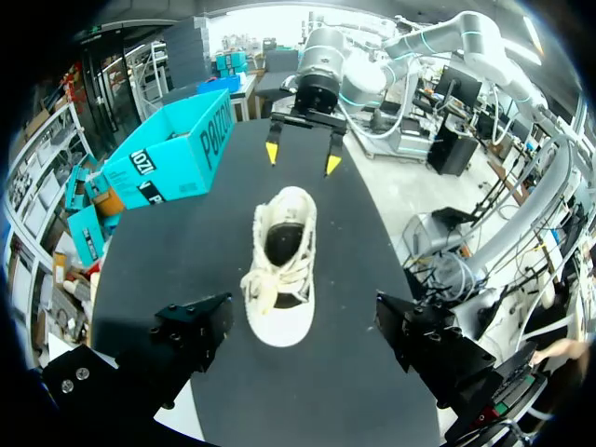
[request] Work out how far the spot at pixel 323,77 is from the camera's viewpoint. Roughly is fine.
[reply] Measured from the camera, the spot at pixel 323,77 is 25cm away.
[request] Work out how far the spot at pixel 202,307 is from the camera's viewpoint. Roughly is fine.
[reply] Measured from the camera, the spot at pixel 202,307 is 8cm away.
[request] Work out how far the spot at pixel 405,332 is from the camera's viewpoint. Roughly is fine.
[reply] Measured from the camera, the spot at pixel 405,332 is 7cm away.
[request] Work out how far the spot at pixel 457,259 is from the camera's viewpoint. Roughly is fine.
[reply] Measured from the camera, the spot at pixel 457,259 is 76cm away.
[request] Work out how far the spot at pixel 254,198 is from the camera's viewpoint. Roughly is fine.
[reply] Measured from the camera, the spot at pixel 254,198 is 41cm away.
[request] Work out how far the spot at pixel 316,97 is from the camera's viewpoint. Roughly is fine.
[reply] Measured from the camera, the spot at pixel 316,97 is 27cm away.
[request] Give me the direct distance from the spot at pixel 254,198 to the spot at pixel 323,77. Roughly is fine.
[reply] The Euclidean distance from the spot at pixel 254,198 to the spot at pixel 323,77 measures 28cm.
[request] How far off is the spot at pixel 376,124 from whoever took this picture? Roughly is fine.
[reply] The camera is separated from the spot at pixel 376,124 by 196cm.
